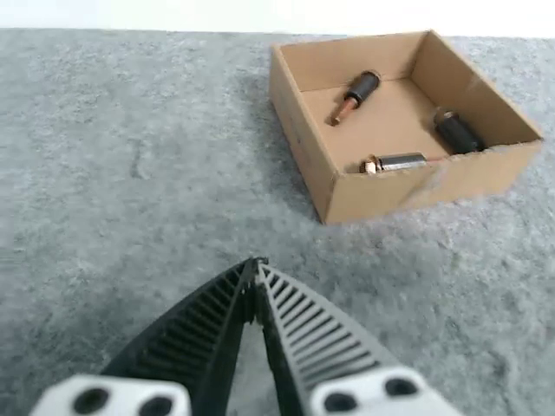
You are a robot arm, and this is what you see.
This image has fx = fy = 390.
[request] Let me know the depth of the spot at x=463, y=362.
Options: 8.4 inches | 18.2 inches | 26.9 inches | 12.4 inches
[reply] 8.4 inches
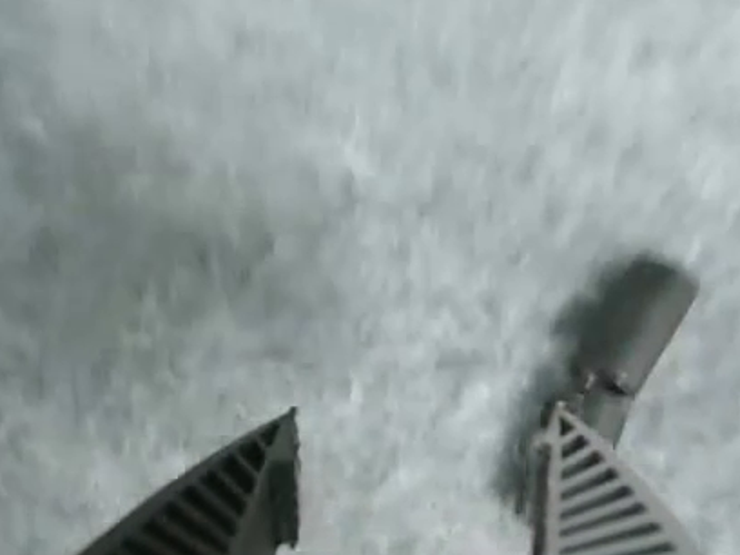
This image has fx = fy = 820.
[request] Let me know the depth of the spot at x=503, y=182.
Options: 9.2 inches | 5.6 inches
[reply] 9.2 inches
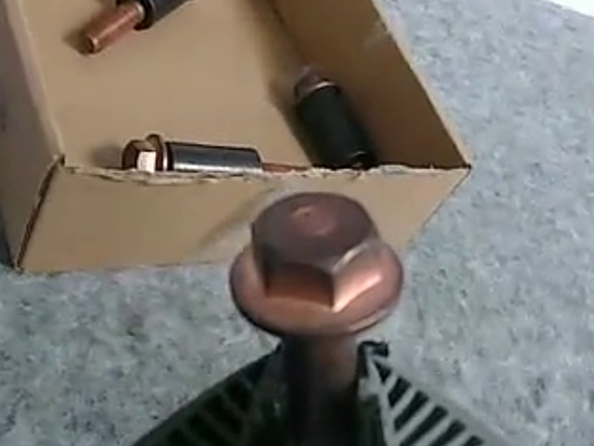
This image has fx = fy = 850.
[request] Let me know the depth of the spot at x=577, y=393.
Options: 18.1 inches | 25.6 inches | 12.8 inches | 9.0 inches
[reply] 12.8 inches
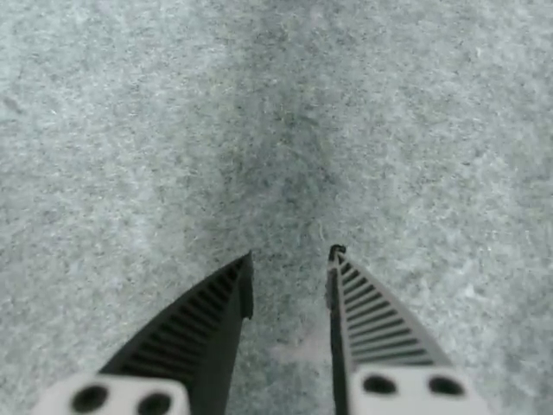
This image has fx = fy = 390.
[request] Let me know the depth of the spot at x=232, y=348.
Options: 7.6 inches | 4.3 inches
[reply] 4.3 inches
